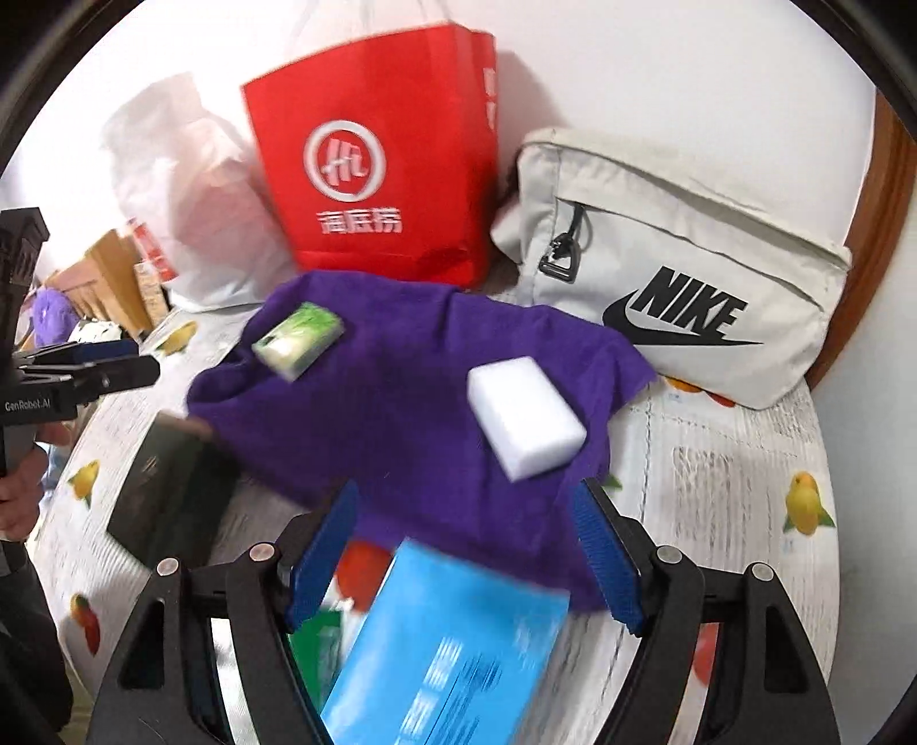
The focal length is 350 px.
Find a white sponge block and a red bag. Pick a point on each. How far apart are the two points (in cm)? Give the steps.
White sponge block: pixel (533, 433), depth ≈ 21.3 cm
Red bag: pixel (377, 133), depth ≈ 23.3 cm
Difference in the image plane ≈ 26.8 cm
Depth difference = 23.3 - 21.3 = 2.0 cm
Straight-line distance = √(difference in the image plane² + depth difference²) = √(26.8² + 2.0²) = 26.9 cm
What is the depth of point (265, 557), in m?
0.066
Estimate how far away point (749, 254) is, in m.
0.196
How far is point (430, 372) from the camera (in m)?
0.292
